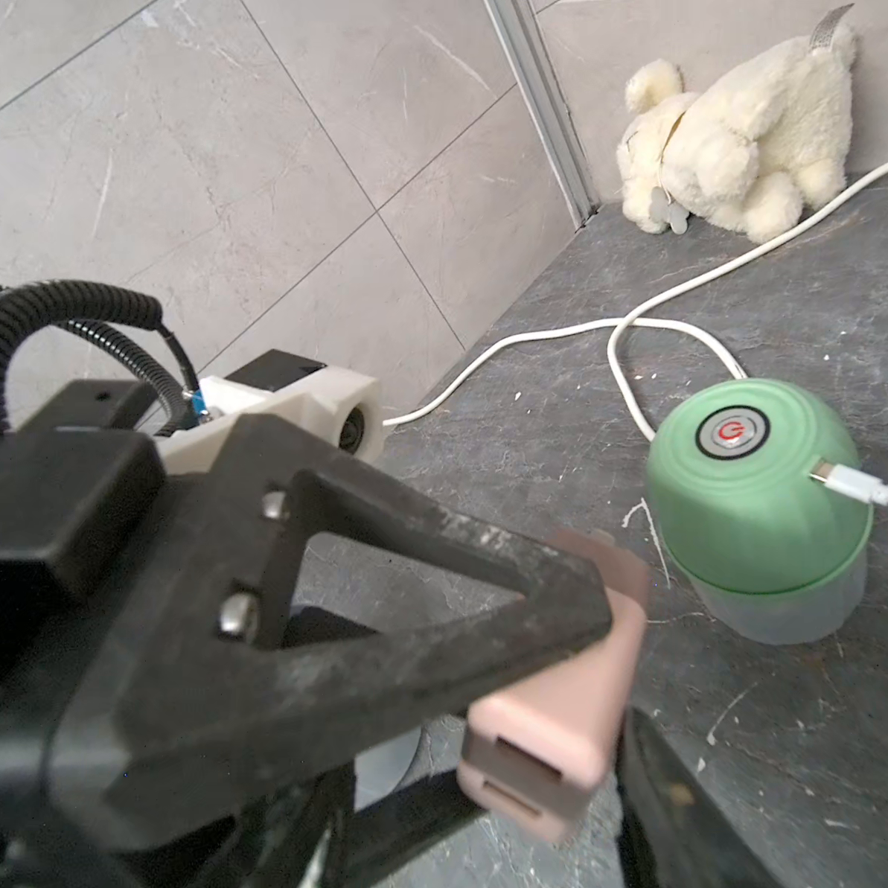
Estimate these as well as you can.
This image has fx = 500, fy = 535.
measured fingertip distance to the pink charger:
1.6 centimetres
